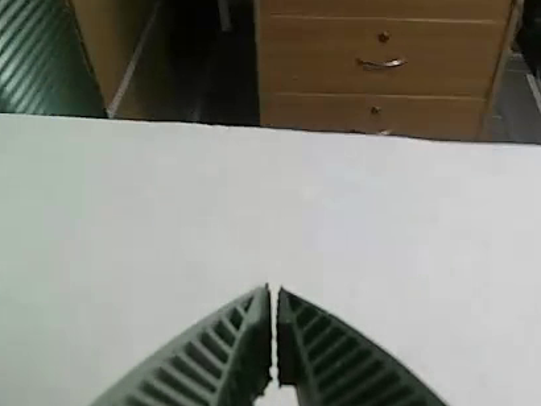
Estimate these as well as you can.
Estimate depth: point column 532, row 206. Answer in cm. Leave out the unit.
52
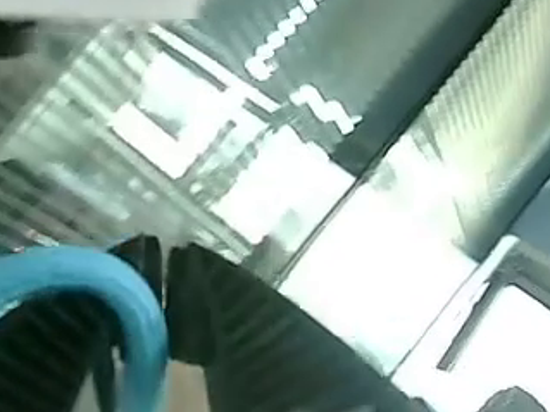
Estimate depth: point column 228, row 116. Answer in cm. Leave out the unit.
126
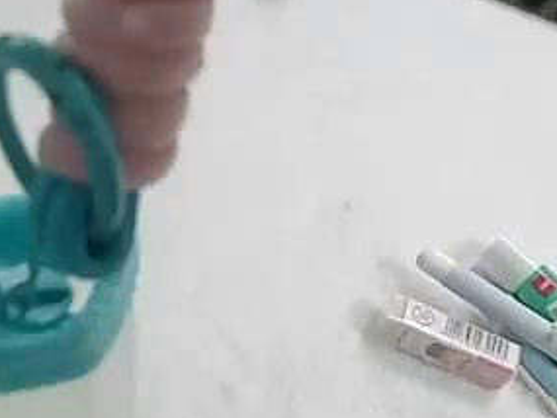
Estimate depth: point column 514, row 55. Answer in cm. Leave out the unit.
64
